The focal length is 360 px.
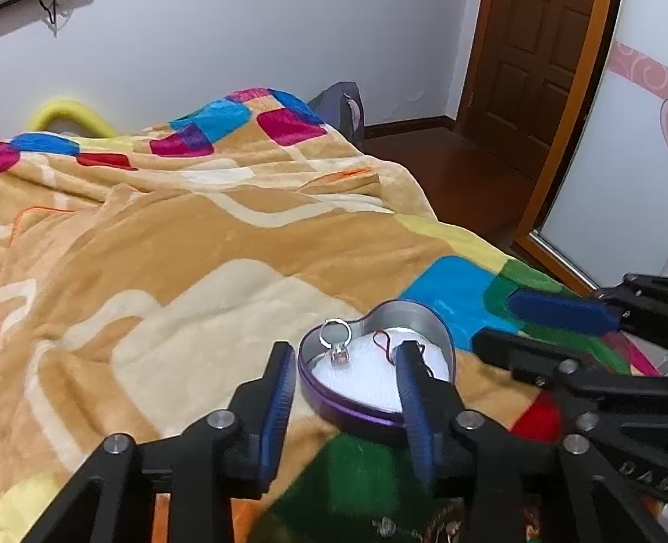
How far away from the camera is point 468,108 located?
1.882 metres

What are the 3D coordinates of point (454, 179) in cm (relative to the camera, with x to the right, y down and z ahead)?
(58.6, -44.7, 163.6)

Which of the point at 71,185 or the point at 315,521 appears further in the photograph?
the point at 71,185

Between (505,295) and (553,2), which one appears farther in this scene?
(553,2)

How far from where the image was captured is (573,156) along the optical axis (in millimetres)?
935

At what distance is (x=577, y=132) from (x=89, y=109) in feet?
5.458

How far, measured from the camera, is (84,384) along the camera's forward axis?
0.665ft

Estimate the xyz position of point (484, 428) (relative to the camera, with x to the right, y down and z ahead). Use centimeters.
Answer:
(3.4, 3.5, 7.0)

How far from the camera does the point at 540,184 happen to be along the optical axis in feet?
3.471

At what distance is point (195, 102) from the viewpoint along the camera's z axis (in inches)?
47.75

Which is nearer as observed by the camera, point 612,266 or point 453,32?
point 612,266

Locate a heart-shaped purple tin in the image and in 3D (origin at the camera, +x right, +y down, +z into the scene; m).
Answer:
[346, 408], at (0.007, 0.077, 0.191)

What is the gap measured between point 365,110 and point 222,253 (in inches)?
64.84

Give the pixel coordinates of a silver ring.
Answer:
(336, 338)

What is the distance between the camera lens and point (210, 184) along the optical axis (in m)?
0.517

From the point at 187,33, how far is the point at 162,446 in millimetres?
1382

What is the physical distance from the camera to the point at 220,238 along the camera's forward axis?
0.309 meters

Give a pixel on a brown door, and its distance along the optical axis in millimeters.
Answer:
(544, 21), 1201 millimeters

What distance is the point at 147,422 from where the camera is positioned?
0.197m

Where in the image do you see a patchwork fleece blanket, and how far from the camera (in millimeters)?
(171, 266), 281 millimeters

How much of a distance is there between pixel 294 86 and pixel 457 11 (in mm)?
1085
